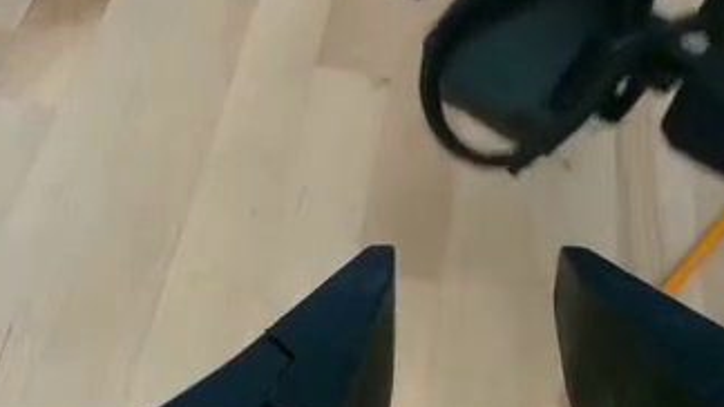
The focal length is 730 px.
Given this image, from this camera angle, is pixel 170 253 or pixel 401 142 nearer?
pixel 170 253

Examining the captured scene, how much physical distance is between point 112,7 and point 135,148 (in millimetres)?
112

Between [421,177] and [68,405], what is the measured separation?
213mm

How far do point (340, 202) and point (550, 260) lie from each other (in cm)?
12.0

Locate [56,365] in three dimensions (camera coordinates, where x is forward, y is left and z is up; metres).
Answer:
(0.362, 0.146, -0.077)

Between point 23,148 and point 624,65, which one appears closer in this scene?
point 624,65

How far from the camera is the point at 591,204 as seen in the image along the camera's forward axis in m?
0.410

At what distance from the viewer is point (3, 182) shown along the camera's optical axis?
0.410 meters

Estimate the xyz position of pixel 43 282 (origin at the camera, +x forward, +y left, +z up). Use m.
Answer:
(0.382, 0.162, -0.040)

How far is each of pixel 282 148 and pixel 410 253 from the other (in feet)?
0.321

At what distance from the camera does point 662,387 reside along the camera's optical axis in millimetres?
70

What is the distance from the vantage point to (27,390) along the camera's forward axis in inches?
14.00

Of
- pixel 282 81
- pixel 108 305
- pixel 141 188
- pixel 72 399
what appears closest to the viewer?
pixel 72 399

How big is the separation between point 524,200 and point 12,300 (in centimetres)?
27.5

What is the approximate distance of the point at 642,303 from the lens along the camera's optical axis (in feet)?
0.284

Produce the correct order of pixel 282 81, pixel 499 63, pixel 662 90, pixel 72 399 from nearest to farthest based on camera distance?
pixel 499 63 → pixel 662 90 → pixel 72 399 → pixel 282 81

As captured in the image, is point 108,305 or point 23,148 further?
point 23,148

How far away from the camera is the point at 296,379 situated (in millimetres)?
69

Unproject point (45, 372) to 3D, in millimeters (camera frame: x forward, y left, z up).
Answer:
(360, 151, -80)

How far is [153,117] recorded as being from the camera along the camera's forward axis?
432 mm

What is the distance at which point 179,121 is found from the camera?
1.413 ft

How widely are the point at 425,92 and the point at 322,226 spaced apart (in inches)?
6.10

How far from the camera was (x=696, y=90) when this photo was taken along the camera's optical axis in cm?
25.7
